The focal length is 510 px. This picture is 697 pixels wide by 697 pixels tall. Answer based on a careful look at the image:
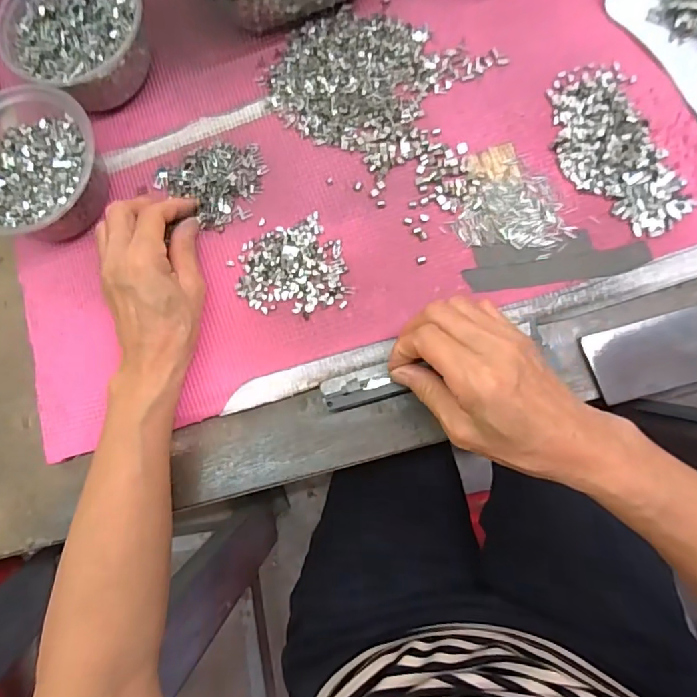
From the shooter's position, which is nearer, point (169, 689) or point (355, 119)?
point (355, 119)

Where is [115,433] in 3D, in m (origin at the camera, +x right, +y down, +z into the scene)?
(-0.159, 0.058, 0.330)

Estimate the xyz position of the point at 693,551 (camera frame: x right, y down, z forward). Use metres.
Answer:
(0.184, 0.109, 0.288)

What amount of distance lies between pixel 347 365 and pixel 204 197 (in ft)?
0.57

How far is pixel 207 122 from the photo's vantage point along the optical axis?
0.41 metres

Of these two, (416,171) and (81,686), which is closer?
(81,686)

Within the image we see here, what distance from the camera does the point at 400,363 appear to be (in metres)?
0.33

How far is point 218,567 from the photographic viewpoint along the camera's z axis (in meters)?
0.76

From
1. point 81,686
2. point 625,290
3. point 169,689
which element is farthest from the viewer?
point 169,689

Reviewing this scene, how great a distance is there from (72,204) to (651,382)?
42.5cm

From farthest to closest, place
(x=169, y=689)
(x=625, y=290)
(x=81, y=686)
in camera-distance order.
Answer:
1. (x=169, y=689)
2. (x=625, y=290)
3. (x=81, y=686)

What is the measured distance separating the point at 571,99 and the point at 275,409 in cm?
31.7

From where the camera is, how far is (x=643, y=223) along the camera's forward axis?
0.37 metres

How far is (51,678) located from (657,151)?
1.704 feet

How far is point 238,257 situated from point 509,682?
36.9cm

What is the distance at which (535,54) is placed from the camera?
15.88 inches

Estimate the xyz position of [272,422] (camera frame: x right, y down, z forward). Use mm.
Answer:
(-58, 56, 376)

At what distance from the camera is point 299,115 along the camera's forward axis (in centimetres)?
40.6

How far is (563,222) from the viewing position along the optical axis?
37.8 centimetres

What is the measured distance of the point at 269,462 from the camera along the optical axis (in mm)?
370

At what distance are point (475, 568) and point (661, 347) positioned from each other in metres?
0.32

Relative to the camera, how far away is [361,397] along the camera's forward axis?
13.73 inches

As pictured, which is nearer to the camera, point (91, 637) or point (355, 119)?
point (91, 637)
